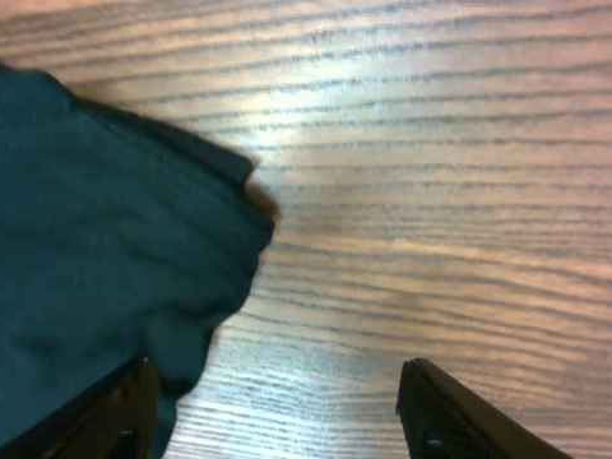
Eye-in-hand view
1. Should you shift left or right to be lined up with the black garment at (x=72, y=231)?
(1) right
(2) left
2
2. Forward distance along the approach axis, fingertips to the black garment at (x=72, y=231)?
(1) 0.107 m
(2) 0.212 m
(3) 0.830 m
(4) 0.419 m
1
